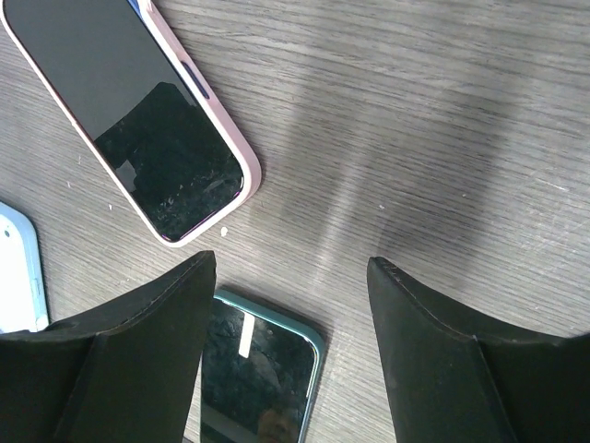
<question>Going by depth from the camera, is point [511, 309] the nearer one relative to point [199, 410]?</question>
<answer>Yes.</answer>
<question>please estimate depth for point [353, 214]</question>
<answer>Roughly 6.0 inches.</answer>
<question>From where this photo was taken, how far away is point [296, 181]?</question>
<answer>Roughly 6.2 inches.</answer>
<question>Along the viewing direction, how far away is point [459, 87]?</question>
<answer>Roughly 4.8 inches.</answer>
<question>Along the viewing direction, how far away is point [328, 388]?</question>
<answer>Roughly 7.7 inches.</answer>
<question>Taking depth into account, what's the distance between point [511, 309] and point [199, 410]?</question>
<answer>Roughly 8.4 inches.</answer>
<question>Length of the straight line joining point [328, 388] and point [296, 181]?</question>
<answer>Roughly 4.5 inches.</answer>
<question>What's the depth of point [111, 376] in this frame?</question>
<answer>Roughly 2.6 inches.</answer>
